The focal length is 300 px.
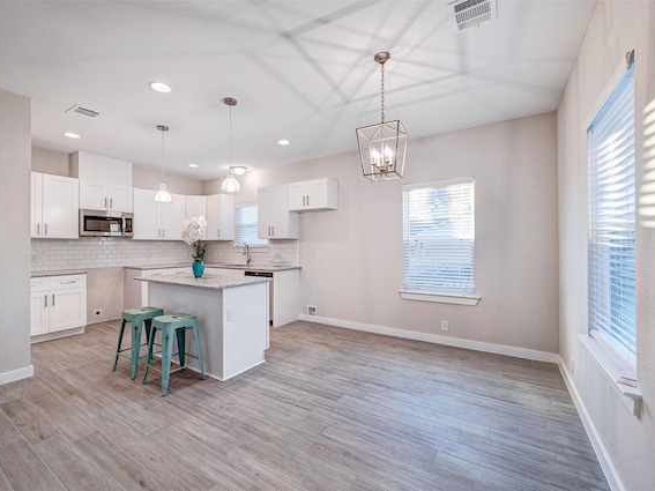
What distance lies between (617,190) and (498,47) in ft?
4.47

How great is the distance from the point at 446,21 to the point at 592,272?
212 cm

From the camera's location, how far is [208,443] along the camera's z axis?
206 cm

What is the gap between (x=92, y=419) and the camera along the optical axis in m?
2.28

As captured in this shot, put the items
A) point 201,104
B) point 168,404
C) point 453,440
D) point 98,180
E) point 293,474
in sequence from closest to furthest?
point 293,474
point 453,440
point 168,404
point 201,104
point 98,180

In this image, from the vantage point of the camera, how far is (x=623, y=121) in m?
1.80

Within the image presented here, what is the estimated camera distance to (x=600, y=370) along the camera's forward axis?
1908mm

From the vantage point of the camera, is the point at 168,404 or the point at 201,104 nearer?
the point at 168,404

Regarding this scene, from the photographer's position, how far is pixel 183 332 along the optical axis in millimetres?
3207

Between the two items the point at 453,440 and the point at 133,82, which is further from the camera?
the point at 133,82

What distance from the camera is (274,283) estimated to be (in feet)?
16.3

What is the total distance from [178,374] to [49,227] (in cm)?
330

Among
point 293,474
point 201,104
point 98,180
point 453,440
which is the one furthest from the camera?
point 98,180

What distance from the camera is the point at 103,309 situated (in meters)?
5.23

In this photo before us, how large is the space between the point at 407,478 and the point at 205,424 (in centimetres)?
146

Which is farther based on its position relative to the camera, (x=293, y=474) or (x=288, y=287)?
(x=288, y=287)

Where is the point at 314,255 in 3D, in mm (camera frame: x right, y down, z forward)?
(-240, 184, 5374)

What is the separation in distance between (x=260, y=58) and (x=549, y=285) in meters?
3.83

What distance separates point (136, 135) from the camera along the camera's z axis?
4.10 meters

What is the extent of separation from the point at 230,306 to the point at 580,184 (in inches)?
129

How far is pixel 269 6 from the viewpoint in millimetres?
1944

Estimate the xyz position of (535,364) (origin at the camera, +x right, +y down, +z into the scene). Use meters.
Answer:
(2.30, 1.33, 3.47)

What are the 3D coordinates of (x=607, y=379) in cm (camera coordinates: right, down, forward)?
(160, 77, 181)
